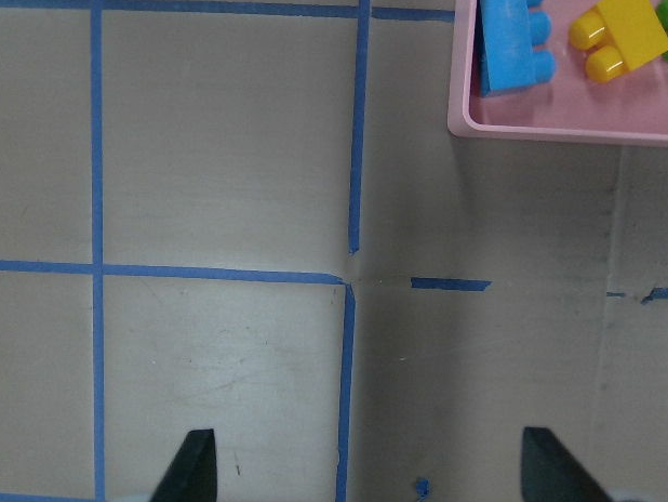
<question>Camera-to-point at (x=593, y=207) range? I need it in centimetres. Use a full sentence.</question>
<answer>The estimated depth of the point at (x=593, y=207) from the camera is 45.8 centimetres.</answer>
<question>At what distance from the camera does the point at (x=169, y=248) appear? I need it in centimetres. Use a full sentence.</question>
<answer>Relative to the camera, the point at (x=169, y=248) sits at a depth of 47.3 centimetres.</answer>
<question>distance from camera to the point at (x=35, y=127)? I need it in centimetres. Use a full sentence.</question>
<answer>The distance between the camera and the point at (x=35, y=127) comes out to 46.4 centimetres.</answer>
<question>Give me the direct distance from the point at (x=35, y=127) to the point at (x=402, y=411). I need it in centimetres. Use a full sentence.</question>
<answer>The point at (x=35, y=127) and the point at (x=402, y=411) are 43.9 centimetres apart.</answer>
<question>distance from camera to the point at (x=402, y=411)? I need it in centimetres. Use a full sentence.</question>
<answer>The range from the camera to the point at (x=402, y=411) is 48.5 centimetres.</answer>
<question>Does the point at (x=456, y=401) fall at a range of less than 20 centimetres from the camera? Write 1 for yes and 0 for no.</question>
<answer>0</answer>
